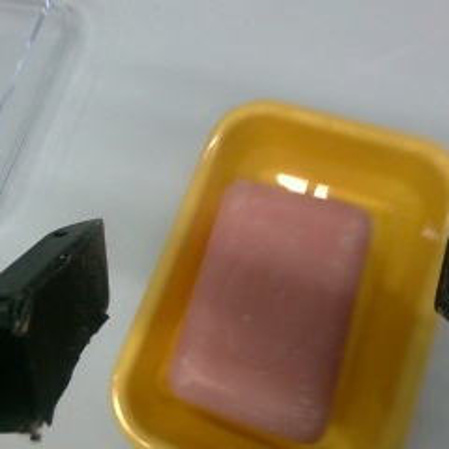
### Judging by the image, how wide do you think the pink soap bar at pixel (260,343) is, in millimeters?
50 mm.

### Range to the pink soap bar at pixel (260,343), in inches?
5.0 in.

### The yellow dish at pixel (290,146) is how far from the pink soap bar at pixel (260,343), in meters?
0.077 m.

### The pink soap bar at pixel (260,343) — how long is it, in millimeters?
75 mm.

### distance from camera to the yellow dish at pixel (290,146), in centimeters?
16.0 cm.

